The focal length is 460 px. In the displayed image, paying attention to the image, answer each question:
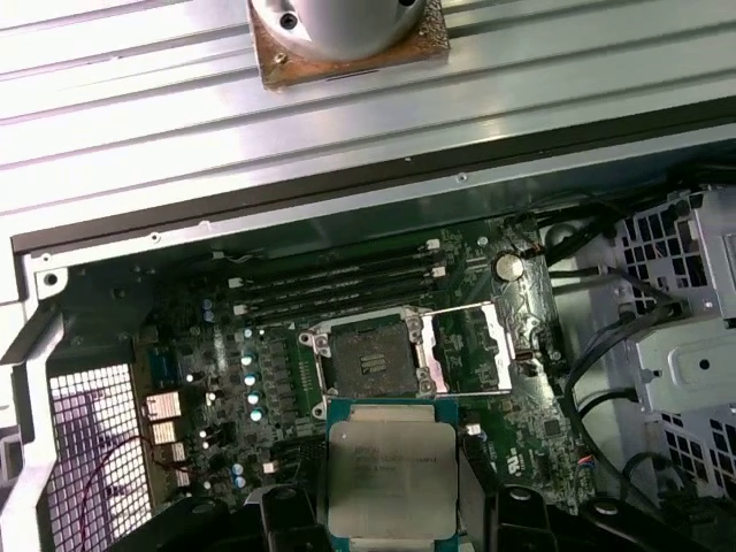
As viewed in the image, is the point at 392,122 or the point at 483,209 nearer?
the point at 483,209

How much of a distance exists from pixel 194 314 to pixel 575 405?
29.0 cm

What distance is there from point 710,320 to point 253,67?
1.242 ft

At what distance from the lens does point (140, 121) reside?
38.4 centimetres

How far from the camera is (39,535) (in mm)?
197

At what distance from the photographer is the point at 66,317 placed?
0.220m

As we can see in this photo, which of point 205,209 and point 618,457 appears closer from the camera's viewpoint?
point 205,209

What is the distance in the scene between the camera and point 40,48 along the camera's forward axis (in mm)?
390

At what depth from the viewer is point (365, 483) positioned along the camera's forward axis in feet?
0.490

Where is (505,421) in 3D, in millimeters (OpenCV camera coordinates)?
(104, 104, 338)

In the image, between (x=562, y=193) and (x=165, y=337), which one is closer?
(x=562, y=193)

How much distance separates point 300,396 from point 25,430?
171 millimetres

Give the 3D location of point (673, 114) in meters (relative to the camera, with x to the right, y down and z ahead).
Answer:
(0.135, -0.073, 0.198)

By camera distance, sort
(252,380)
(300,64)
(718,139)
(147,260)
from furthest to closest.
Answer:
(300,64) → (252,380) → (147,260) → (718,139)

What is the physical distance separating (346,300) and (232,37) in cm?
24.8

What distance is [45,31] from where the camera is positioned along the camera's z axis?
1.281 ft

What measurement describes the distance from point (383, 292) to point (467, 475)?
21.5cm

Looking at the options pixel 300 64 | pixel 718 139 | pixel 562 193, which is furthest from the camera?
pixel 300 64

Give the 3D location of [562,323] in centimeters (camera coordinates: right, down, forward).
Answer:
(15.4, 3.4, 35.5)

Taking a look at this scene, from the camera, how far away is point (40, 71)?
0.388 m

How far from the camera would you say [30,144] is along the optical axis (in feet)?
1.257

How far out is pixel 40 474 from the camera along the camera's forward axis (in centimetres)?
20.5

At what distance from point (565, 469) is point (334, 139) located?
1.026 ft
